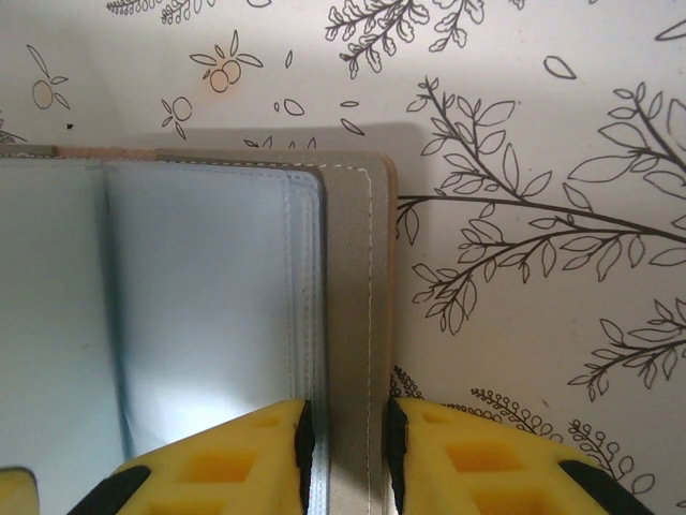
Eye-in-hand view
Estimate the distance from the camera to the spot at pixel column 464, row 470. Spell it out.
seven centimetres
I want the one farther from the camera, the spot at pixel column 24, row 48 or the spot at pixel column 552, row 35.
the spot at pixel column 24, row 48
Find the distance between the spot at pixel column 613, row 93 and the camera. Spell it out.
seven centimetres
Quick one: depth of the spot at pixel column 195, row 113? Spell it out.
ten centimetres
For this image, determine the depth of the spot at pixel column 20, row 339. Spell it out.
nine centimetres
